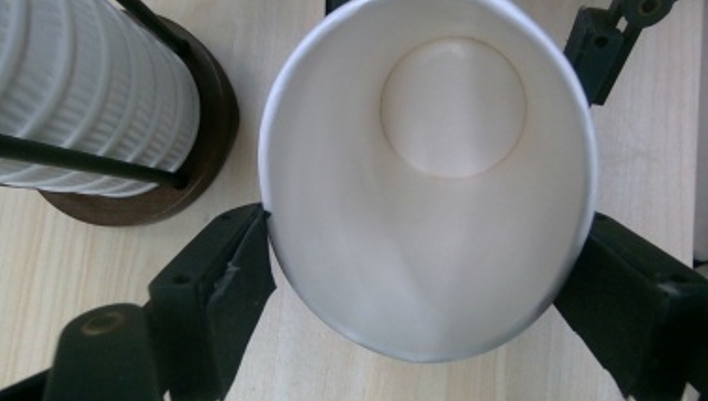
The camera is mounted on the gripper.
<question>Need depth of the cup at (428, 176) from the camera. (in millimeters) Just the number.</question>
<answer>115</answer>
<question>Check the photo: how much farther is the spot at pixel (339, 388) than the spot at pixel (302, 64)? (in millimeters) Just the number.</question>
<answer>115</answer>
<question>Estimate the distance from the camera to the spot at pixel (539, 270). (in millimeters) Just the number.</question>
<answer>82</answer>
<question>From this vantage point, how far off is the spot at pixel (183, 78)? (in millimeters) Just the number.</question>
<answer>188</answer>
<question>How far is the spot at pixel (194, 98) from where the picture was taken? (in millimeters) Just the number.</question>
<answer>194</answer>
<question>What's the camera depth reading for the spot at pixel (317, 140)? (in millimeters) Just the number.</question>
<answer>93</answer>
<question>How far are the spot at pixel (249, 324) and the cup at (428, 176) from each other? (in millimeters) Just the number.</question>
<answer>62</answer>
